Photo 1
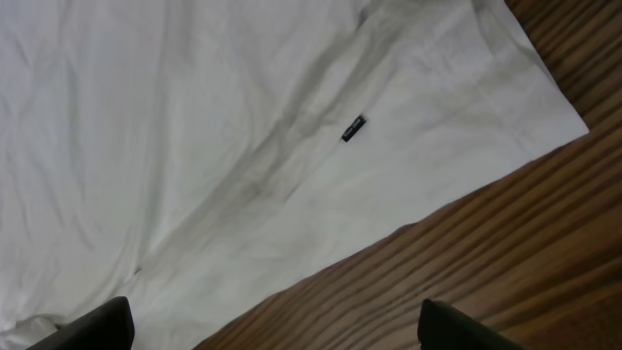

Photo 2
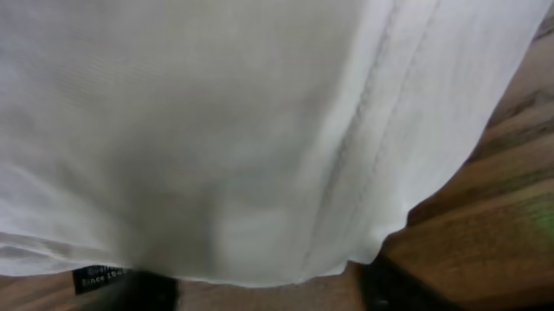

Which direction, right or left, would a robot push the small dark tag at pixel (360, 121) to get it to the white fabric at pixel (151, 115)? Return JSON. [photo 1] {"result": "left"}
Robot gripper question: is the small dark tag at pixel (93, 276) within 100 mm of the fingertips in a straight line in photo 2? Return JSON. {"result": true}
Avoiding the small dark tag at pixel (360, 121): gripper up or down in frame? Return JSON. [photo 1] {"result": "down"}
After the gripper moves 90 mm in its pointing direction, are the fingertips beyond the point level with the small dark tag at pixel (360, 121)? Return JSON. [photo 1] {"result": false}
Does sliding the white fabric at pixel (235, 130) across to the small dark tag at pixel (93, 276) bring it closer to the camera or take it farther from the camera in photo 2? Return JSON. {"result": "farther"}
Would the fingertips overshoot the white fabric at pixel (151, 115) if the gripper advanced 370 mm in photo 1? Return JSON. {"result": true}
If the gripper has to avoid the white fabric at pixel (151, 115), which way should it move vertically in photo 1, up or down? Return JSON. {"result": "down"}
